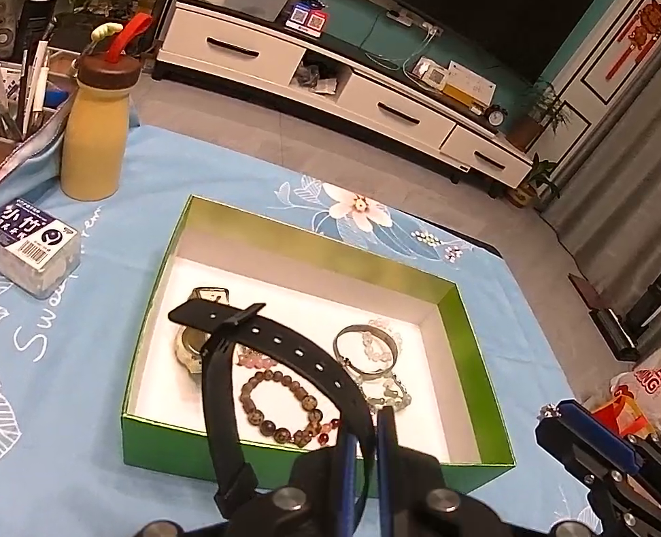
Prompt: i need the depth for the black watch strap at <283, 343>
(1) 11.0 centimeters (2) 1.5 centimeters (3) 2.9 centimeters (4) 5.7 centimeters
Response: (1) 11.0 centimeters

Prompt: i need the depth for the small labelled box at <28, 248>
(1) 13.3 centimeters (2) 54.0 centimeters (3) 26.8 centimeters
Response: (3) 26.8 centimeters

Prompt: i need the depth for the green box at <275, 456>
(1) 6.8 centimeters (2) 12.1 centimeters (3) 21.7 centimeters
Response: (3) 21.7 centimeters

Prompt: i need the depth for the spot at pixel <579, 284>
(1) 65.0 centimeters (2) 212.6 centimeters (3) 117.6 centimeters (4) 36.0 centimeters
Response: (2) 212.6 centimeters

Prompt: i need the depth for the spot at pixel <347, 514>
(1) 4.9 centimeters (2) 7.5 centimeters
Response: (2) 7.5 centimeters

